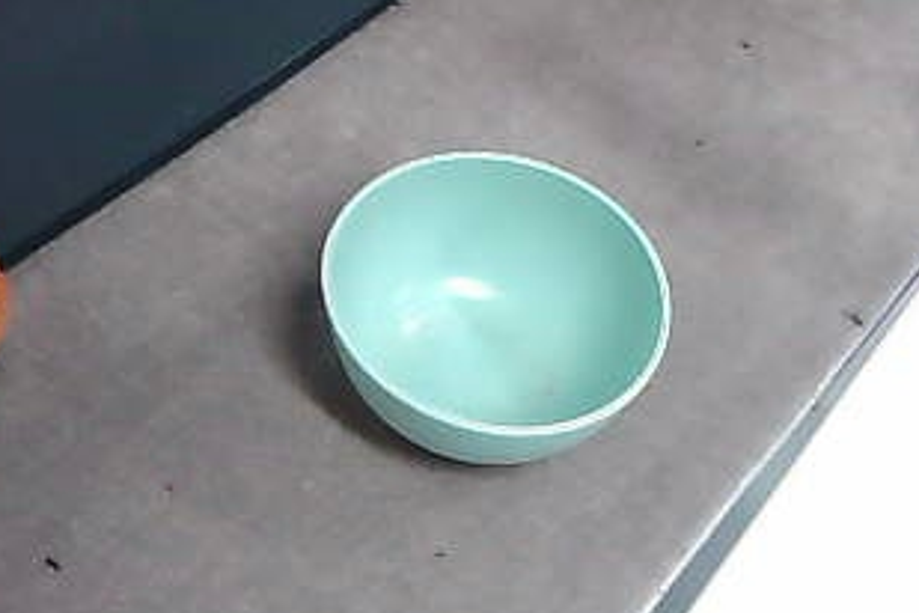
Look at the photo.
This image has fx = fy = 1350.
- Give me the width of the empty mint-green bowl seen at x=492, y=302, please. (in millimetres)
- 123 millimetres
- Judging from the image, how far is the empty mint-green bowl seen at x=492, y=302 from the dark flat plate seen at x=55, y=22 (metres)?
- 0.216 metres
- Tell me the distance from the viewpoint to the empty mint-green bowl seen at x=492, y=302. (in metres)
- 0.518 metres
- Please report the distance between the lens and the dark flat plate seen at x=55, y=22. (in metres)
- 0.553 metres
